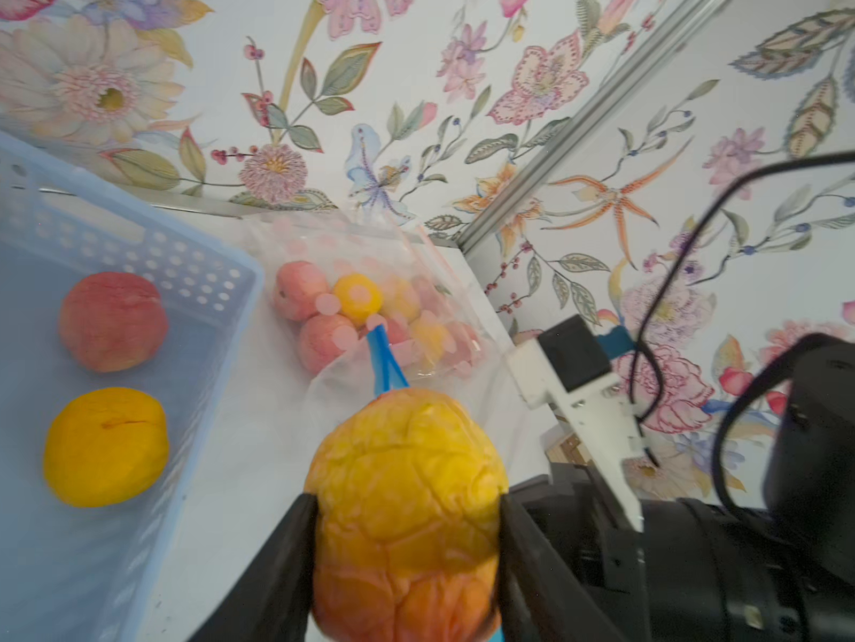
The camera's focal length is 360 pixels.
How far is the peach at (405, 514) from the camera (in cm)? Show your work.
Physical size ≈ 4.2 cm
Edges: (317, 514), (499, 514)
Size in the image = 499 - 317 = 182 px
Depth = focal length × physical size / size in the image = 360 × 4.2 / 182 = 8.3 cm
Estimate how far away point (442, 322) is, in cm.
47.2
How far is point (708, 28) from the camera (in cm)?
54.8
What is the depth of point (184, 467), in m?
0.205
